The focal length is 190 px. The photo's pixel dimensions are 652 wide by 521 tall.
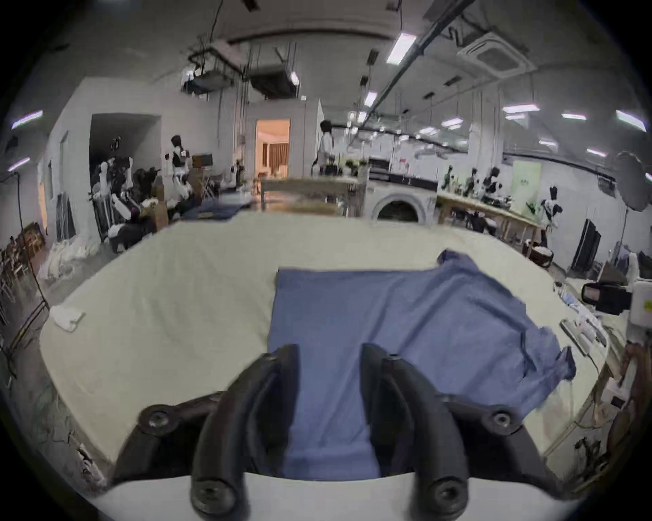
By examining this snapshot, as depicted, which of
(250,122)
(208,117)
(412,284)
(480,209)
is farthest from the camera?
(250,122)

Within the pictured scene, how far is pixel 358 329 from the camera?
31.6 cm

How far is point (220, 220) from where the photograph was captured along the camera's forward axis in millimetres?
818

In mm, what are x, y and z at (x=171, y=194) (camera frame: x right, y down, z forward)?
(-3545, -1533, 3355)

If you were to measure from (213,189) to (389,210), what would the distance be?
3.748 m

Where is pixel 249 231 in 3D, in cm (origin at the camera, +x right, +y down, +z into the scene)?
(-29.9, -11.3, 70.6)

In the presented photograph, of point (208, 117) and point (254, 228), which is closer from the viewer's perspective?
point (254, 228)

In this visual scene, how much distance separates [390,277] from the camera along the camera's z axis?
1.510 feet

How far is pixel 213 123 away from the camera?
4.209 metres

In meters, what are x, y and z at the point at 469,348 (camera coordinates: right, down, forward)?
(0.263, 0.161, 0.270)

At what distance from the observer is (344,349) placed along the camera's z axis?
0.911ft

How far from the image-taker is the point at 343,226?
863mm

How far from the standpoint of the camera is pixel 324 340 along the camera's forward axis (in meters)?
0.293

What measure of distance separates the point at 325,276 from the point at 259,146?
265.21 inches

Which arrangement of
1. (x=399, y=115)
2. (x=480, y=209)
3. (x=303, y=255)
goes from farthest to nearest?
(x=399, y=115), (x=480, y=209), (x=303, y=255)

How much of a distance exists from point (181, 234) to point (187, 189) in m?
3.104

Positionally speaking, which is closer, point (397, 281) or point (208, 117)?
point (397, 281)

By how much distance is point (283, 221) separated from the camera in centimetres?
87.2

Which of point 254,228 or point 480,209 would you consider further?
point 480,209

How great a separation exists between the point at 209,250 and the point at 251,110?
22.026 ft

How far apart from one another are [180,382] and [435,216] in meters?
1.798

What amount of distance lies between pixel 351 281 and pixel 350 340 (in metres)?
0.167

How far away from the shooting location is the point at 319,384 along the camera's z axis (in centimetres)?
22.0
